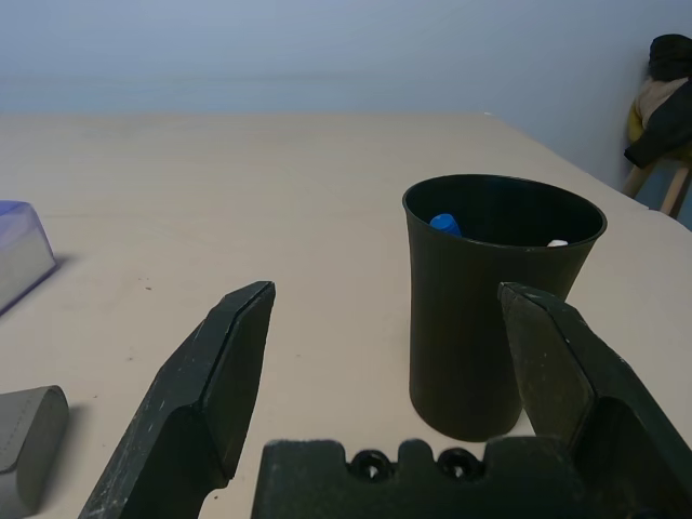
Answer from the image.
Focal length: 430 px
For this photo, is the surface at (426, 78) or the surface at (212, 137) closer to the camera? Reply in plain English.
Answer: Checking the surface at (426, 78) against the surface at (212, 137), the one with less depth is the surface at (212, 137).
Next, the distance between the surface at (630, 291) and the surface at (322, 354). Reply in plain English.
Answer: The direct distance between the surface at (630, 291) and the surface at (322, 354) works out to 24.7 centimetres.
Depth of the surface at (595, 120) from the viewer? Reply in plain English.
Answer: The surface at (595, 120) has a depth from the camera of 135.9 centimetres.
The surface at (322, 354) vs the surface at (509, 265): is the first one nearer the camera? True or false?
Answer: false
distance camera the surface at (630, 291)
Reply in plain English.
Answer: The surface at (630, 291) is at a depth of 32.7 centimetres.
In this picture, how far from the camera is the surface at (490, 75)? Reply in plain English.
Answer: The distance between the lens and the surface at (490, 75) is 126.4 centimetres.
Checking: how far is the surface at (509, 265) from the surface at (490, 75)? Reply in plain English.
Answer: Between the surface at (509, 265) and the surface at (490, 75), the distance is 130.2 centimetres.
